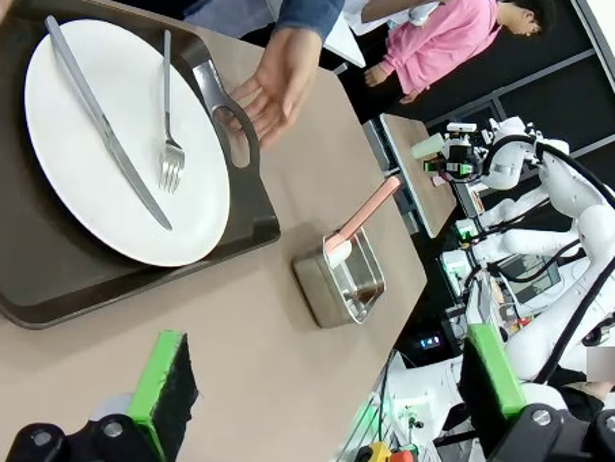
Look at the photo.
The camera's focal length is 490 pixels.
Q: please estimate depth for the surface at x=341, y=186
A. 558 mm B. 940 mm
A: B
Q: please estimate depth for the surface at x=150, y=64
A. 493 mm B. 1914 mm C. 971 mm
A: A
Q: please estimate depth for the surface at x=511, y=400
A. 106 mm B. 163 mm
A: A
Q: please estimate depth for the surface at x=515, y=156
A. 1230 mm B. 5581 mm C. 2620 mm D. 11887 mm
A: A
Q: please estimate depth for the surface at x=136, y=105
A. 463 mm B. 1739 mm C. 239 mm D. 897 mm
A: A
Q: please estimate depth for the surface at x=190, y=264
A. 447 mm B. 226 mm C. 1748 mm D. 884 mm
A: A
